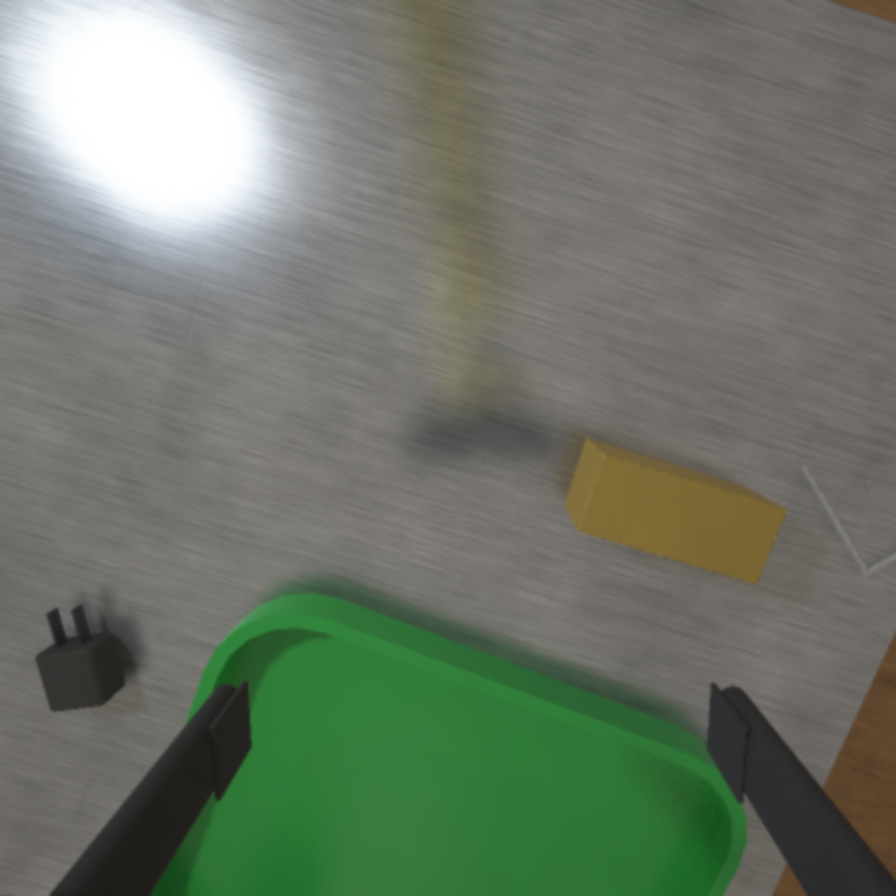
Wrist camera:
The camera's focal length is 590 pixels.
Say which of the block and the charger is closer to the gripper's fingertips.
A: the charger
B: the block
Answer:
B
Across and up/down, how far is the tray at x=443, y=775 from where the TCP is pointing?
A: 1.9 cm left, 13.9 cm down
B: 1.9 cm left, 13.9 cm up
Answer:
A
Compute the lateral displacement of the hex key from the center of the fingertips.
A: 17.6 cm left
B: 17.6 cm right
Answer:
B
